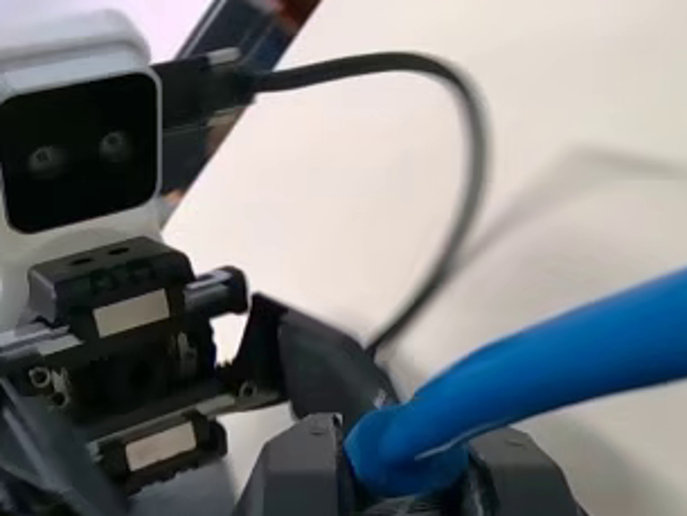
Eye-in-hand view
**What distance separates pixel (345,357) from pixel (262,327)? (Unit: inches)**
1.4 inches

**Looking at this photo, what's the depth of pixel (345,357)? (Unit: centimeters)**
20.7 centimeters

